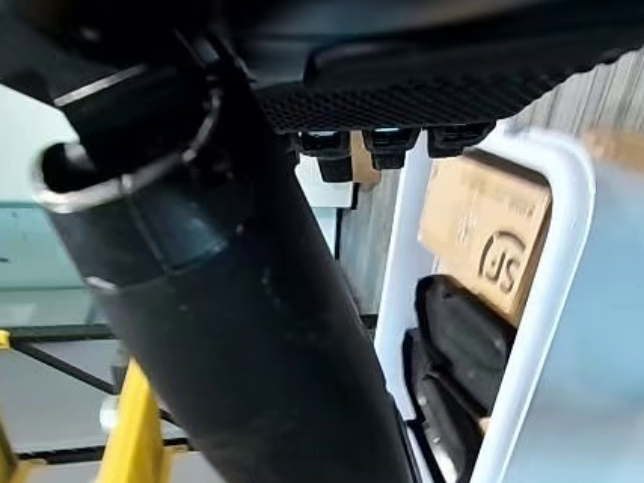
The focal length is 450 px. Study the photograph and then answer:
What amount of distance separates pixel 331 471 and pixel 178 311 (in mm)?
38

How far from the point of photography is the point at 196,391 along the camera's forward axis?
0.069m

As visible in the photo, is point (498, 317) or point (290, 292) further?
point (498, 317)

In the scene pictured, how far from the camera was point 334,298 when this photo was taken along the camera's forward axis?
0.075 meters

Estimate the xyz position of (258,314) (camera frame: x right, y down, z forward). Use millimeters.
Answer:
(-9, 11, 66)

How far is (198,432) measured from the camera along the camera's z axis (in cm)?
7.4

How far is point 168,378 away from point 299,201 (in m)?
0.034

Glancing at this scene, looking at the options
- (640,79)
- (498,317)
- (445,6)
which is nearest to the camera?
(445,6)

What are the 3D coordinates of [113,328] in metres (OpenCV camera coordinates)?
(-0.032, 0.014, 0.072)

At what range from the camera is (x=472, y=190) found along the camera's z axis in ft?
1.842

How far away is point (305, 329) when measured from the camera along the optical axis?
70 millimetres

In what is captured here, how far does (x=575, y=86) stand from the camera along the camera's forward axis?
985 mm

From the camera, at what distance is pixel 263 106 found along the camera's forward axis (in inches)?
2.80

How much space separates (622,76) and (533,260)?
2.014 feet

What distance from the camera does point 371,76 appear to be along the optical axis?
64mm

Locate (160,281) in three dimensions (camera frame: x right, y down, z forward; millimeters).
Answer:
(-22, 6, 62)

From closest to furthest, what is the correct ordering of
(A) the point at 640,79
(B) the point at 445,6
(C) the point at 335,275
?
(B) the point at 445,6
(C) the point at 335,275
(A) the point at 640,79

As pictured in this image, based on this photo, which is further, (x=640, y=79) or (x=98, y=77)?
(x=640, y=79)

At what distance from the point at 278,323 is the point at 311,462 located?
2.6 cm

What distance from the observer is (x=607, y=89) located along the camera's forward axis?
2.962 feet

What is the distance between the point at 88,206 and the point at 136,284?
12 millimetres

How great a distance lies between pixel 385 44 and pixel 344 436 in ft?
0.195

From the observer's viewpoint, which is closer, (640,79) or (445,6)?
(445,6)
